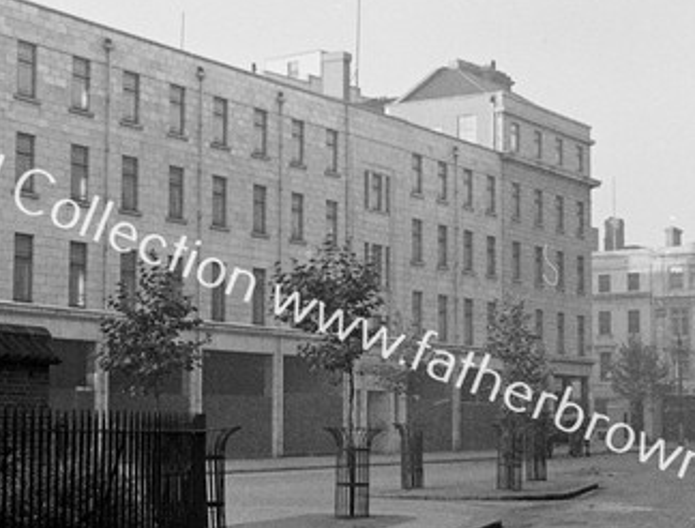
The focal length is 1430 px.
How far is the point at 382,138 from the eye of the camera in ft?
201

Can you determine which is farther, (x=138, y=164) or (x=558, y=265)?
(x=558, y=265)

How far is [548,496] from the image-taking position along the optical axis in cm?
3105

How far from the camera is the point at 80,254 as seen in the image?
147ft

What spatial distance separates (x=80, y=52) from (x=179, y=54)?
5.17 metres

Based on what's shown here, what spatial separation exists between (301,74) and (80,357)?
2640cm

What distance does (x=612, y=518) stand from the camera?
25.6 meters

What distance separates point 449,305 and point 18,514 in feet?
188

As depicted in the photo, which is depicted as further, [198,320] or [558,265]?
[558,265]

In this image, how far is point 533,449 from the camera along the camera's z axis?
127ft

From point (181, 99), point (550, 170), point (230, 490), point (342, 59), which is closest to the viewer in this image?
point (230, 490)

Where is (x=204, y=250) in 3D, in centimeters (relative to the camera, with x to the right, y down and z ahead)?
(-501, -49, 5023)

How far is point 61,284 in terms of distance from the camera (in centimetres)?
4387

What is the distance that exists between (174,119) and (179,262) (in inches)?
195

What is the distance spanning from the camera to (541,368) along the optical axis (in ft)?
198

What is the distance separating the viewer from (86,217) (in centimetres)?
4441

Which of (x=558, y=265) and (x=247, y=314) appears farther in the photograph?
(x=558, y=265)

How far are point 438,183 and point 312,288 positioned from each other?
28.8m

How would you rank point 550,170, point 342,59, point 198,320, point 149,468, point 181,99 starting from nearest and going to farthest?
point 149,468 < point 198,320 < point 181,99 < point 342,59 < point 550,170

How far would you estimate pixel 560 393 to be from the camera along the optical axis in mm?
74754

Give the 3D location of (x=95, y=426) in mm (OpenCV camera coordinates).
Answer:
(-1905, 1224, 10721)

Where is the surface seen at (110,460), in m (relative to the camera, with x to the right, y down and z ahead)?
(-1.82, 1.51, 10.90)

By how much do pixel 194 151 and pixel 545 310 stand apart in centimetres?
3162
